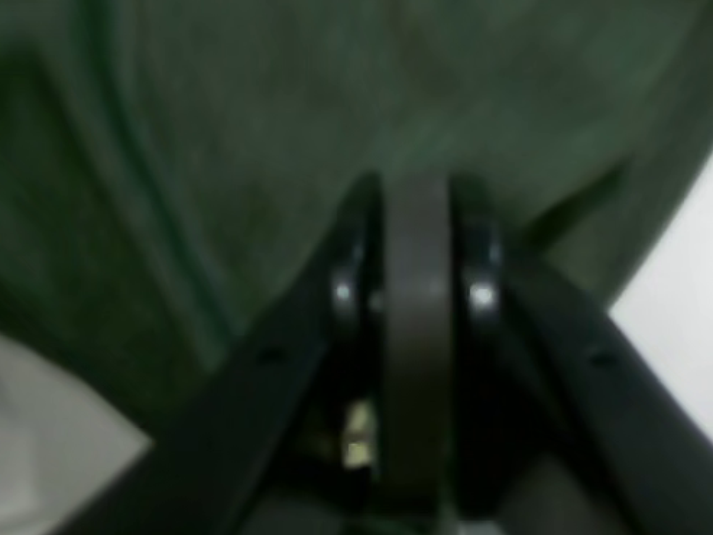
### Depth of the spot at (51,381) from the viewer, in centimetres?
About 20.2 centimetres

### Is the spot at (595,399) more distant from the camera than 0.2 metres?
No

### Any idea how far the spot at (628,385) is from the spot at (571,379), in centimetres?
About 0.6 centimetres

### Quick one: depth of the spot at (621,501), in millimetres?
About 62 millimetres

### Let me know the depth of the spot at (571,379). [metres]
About 0.077 metres

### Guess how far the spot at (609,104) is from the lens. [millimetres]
About 161 millimetres

